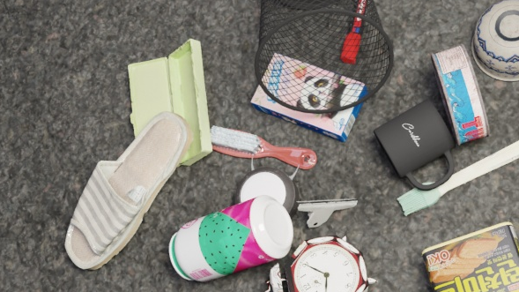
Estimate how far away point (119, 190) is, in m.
1.168
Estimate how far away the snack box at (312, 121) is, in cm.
119.7
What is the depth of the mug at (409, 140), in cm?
111.7
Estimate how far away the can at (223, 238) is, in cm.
111.5
